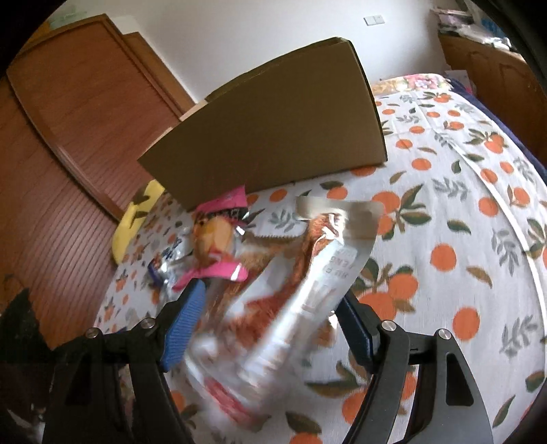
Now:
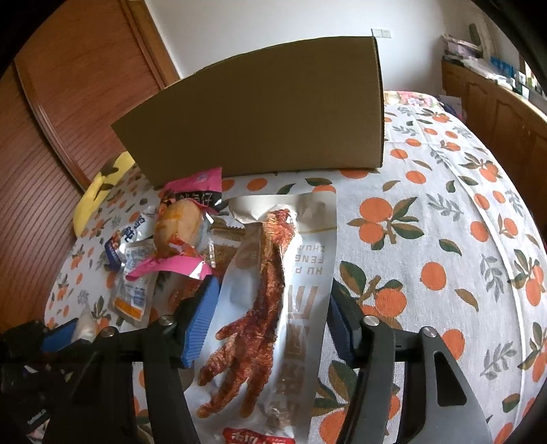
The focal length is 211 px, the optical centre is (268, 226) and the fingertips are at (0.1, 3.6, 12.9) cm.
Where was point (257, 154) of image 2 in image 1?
[272, 168]
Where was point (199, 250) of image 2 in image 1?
[235, 257]
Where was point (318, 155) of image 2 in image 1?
[326, 161]
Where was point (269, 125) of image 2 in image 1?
[278, 142]
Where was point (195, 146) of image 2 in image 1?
[217, 169]
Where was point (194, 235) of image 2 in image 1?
[229, 245]
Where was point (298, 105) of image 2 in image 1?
[298, 120]
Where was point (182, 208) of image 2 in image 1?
[215, 224]
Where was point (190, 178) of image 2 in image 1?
[218, 198]
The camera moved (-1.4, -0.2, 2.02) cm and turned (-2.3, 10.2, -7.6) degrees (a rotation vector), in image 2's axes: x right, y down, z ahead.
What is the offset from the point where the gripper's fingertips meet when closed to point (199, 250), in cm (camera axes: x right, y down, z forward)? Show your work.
Same point in image 1: (235, 257)
Lens distortion: too large to triangulate
Depth by eye ≈ 14.1 cm
Right of the camera ≈ -4.8 cm
Down from the camera ≈ 1.7 cm
Offset = (right, down, depth) - fingertips = (-4.8, 1.7, 14.1) - (0.1, 3.6, 12.9) = (-4.9, -1.9, 1.2) cm
Would the fingertips close on that exact spot? no
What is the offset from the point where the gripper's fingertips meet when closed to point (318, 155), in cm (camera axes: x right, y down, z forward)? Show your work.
Same point in image 1: (326, 161)
Lens distortion: too large to triangulate
Depth by eye ≈ 18.4 cm
Right of the camera ≈ 4.6 cm
Down from the camera ≈ -6.5 cm
Offset = (right, down, depth) - fingertips = (4.6, -6.5, 18.4) - (0.1, 3.6, 12.9) = (4.5, -10.1, 5.5) cm
Would the fingertips close on that exact spot? no
